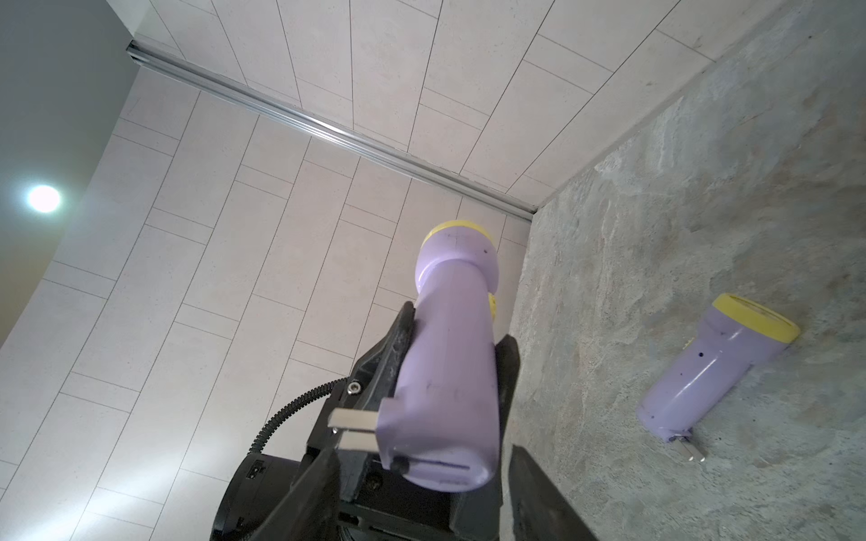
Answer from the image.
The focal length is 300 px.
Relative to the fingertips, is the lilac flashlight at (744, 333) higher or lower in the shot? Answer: The lilac flashlight at (744, 333) is higher in the shot.
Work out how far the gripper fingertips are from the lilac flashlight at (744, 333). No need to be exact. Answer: The fingertips are 27 cm from the lilac flashlight at (744, 333).
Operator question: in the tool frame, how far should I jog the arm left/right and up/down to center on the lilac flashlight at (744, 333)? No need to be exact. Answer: Aligning the claw with the lilac flashlight at (744, 333) in the gripper frame takes 23 cm right and 4 cm down.
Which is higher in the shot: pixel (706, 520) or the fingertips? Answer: In the shot, the fingertips appear higher than pixel (706, 520).
